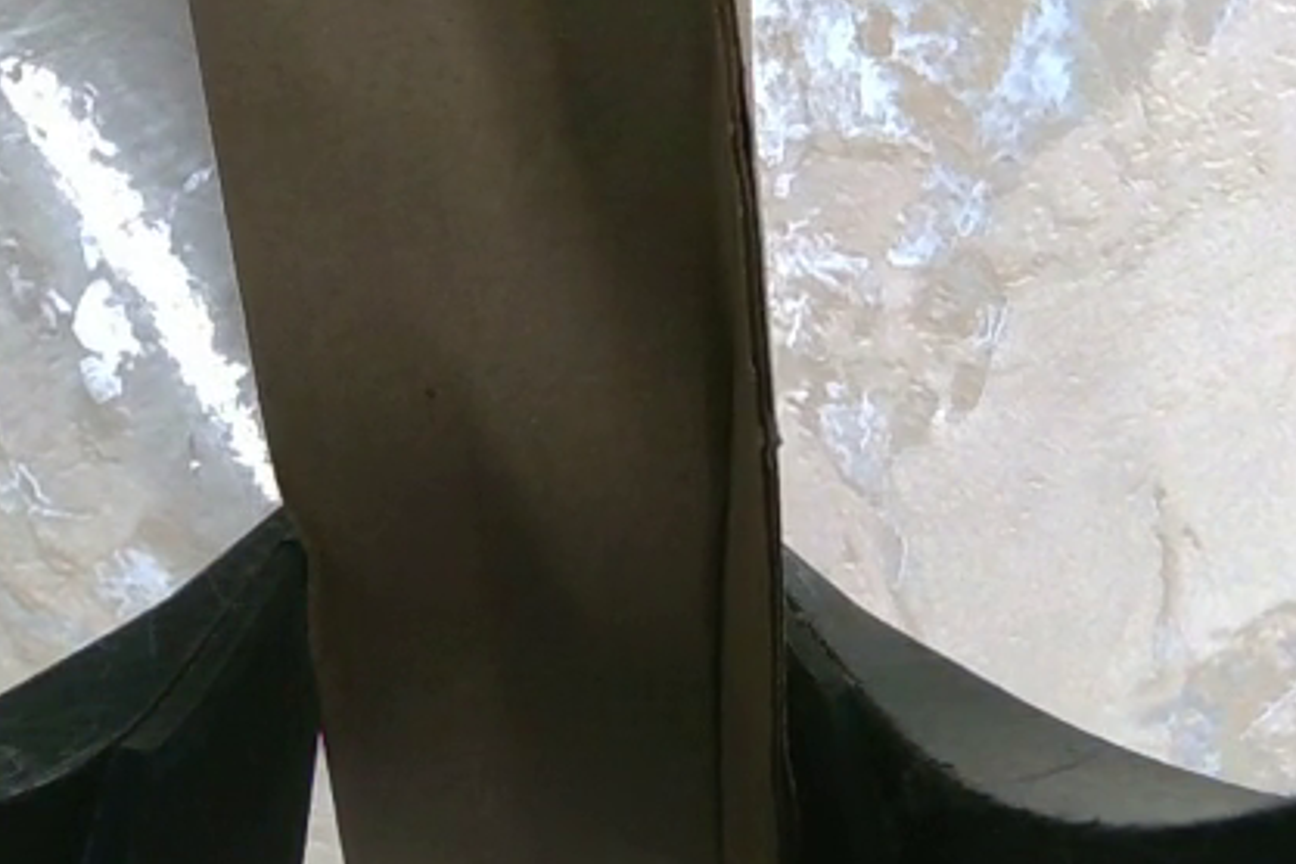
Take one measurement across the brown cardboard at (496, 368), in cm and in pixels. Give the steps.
Actual size ≈ 4.8 cm
Edges: (261, 400), (763, 333)
Size in the image = √((763 - 261)² + (400 - 333)²) = 506 px
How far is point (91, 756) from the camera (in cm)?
7.2
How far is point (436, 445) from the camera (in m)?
0.118
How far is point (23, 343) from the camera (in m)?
0.206
